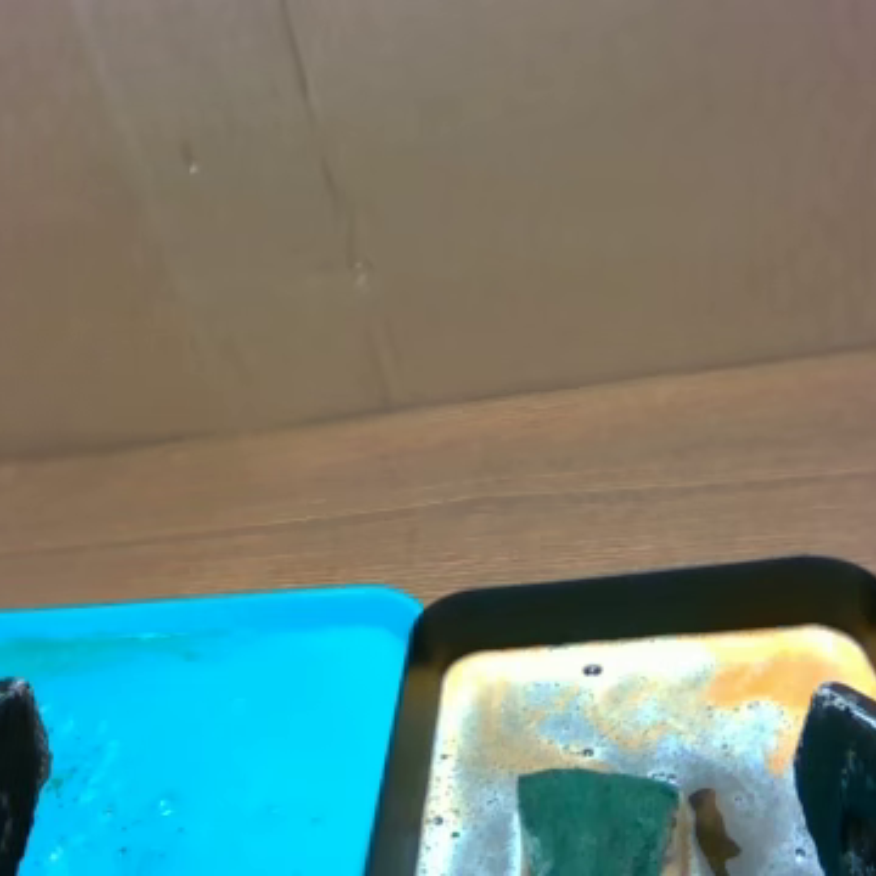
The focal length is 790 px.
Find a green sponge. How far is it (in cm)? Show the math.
Pixel: (599, 816)
Opposite edges: (521, 822), (675, 822)
Size in pixels = 675 - 521 = 154 px
Physical size: about 4.8 cm
Depth = focal length * physical size / size in pixels = 790 * 4.8 / 154 = 24.6 cm
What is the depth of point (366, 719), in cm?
34.8
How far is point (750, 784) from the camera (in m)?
0.274
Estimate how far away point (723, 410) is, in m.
0.537
